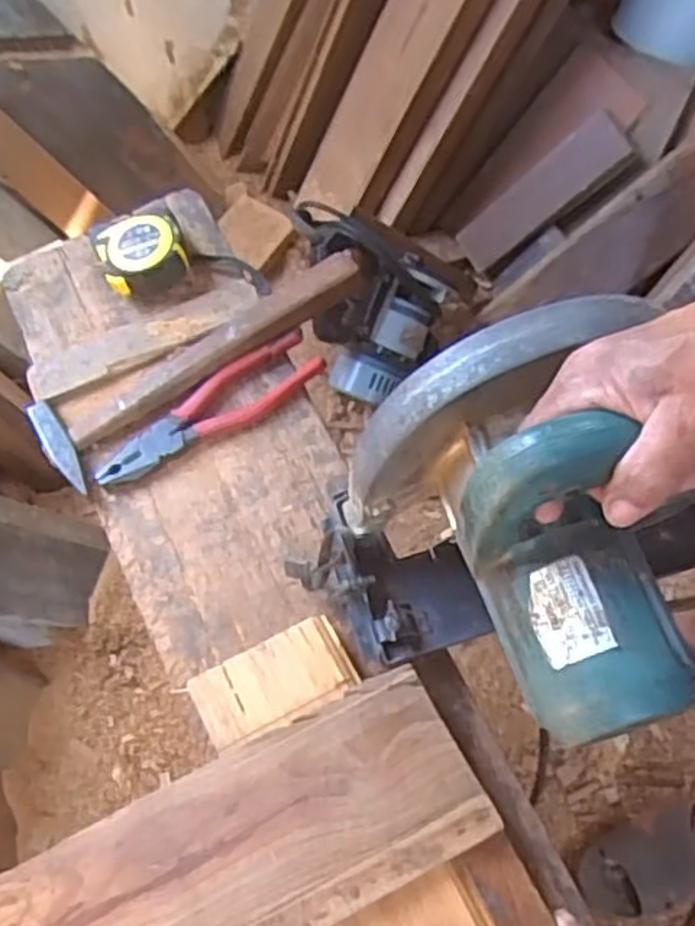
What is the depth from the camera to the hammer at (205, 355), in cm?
66.1
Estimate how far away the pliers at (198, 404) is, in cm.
65.5
